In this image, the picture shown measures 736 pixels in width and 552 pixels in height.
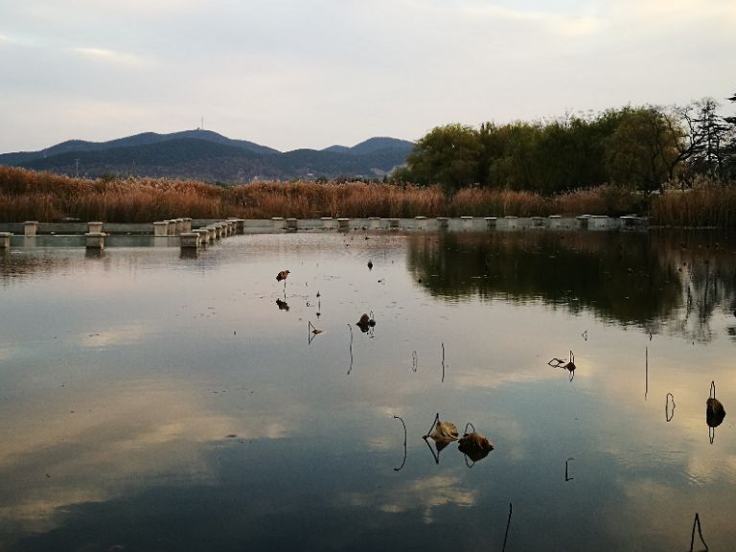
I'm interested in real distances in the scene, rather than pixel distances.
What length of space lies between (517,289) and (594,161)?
3551 centimetres

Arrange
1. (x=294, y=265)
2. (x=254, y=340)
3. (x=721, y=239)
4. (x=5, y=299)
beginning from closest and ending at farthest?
(x=254, y=340) < (x=5, y=299) < (x=294, y=265) < (x=721, y=239)

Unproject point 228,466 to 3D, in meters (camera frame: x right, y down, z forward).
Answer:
(-0.80, 1.09, 4.93)

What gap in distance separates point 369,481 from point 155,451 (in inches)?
52.6

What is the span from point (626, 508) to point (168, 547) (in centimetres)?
229

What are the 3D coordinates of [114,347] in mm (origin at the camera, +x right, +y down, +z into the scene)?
(-2419, 681, 8083)

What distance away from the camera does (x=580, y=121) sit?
156 feet

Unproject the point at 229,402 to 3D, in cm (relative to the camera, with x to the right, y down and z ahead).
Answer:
(-101, 92, 623)

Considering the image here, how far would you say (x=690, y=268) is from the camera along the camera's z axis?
15.9 metres

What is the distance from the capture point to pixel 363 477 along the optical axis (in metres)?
4.82

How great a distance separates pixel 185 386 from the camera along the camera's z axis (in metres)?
6.68

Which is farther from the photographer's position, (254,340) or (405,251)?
(405,251)

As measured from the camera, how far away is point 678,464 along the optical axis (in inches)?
205

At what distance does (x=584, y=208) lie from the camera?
3391 centimetres

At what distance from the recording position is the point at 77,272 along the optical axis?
14128mm

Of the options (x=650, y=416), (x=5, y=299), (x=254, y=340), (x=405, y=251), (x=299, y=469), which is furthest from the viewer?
(x=405, y=251)

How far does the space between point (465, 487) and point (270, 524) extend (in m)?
1.16

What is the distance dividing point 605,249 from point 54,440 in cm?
1689

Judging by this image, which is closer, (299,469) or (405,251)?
(299,469)

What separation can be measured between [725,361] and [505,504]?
4.46 meters

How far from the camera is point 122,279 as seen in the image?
13.3 m

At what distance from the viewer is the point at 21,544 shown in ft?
12.7

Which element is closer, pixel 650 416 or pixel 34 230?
pixel 650 416
